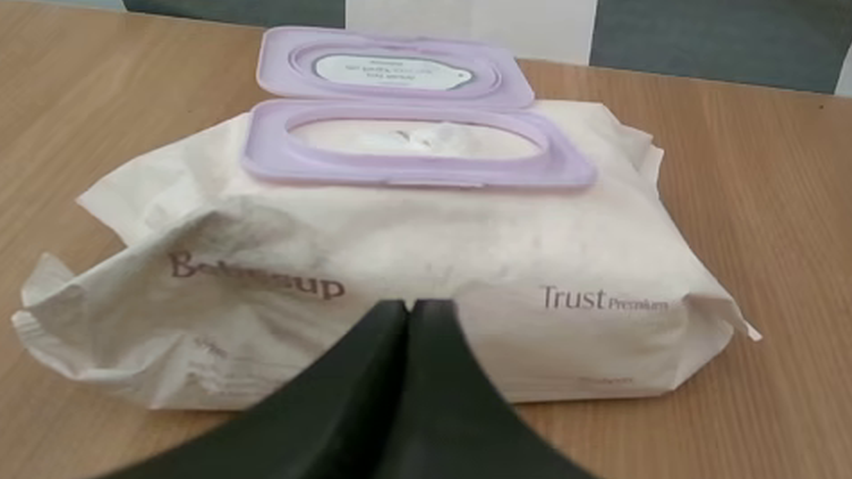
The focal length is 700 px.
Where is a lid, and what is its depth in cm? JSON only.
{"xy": [303, 61], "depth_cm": 28.7}
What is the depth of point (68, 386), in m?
0.23
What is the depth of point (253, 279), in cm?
21.1
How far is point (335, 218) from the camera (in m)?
0.21
